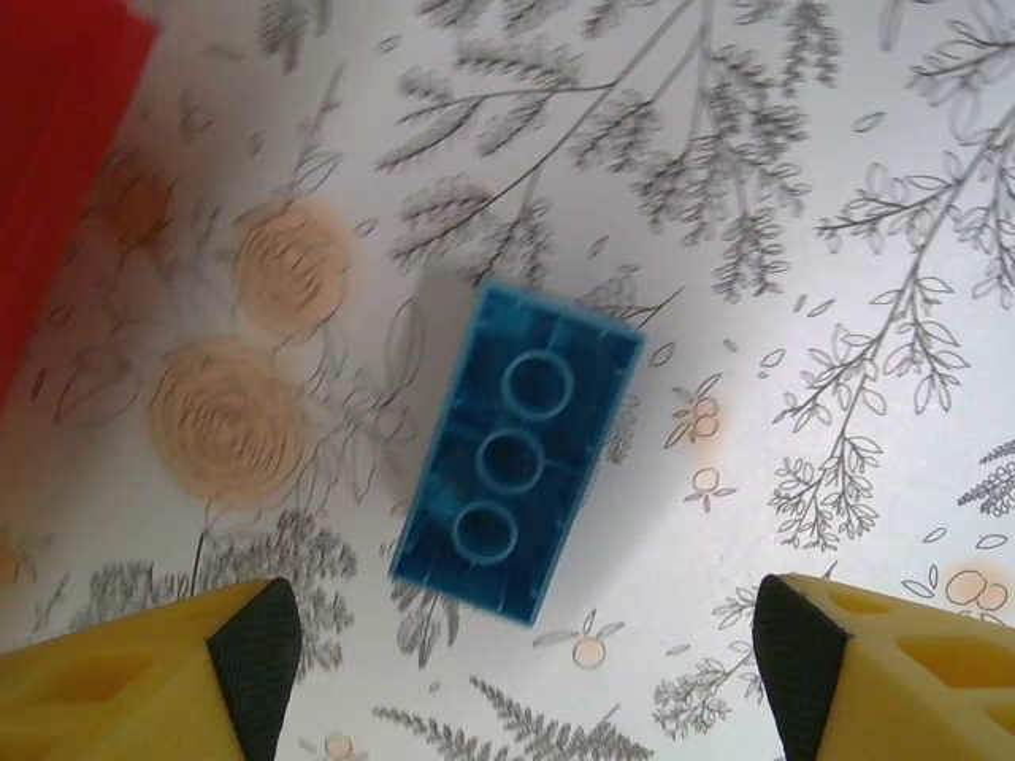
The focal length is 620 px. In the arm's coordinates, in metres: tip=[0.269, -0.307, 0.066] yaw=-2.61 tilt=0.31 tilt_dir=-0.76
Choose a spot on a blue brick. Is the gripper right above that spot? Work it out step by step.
Blue brick: at (516, 451)
Going straight down, the gripper lands at: (536, 529)
Gap right in the picture ≈ -0.004 m
Gap up in the picture ≈ 0.016 m
Picture right, in the arm's axes = (cos(yaw), sin(yaw)) = (cos(-2.61), sin(-2.61)) = (-0.862, -0.507)
Picture up, in the arm's axes = (-sin(yaw), cos(yaw)) = (0.507, -0.862)
Move = gap right × picture right + gap up × picture up = -0.004 × (-0.862, -0.507) + 0.016 × (0.507, -0.862) = (0.012, -0.012) m
Goal = tip + move = (0.269, -0.307) + (0.012, -0.012) = (0.281, -0.319) m
Distance to move = √(0.012² + (-0.012)²) = 0.017 m
Lined up (within 0.02 m)? 0.017 < 0.02, so yes
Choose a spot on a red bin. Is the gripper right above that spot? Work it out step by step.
Red bin: at (48, 159)
Going straight down, the gripper lands at: (536, 529)
Gap right in the picture ≈ -0.084 m
Gap up in the picture ≈ 0.072 m
Picture right, in the arm's axes = (cos(yaw), sin(yaw)) = (cos(-2.61), sin(-2.61)) = (-0.862, -0.507)
Picture up, in the arm's axes = (-sin(yaw), cos(yaw)) = (0.507, -0.862)
Move = gap right × picture right + gap up × picture up = -0.084 × (-0.862, -0.507) + 0.072 × (0.507, -0.862) = (0.109, -0.019) m
Goal = tip + move = (0.269, -0.307) + (0.109, -0.019) = (0.378, -0.326) m
Distance to move = √(0.109² + (-0.019)²) = 0.111 m
Lined up (within 0.02 m)? 0.111 ≥ 0.02, so no
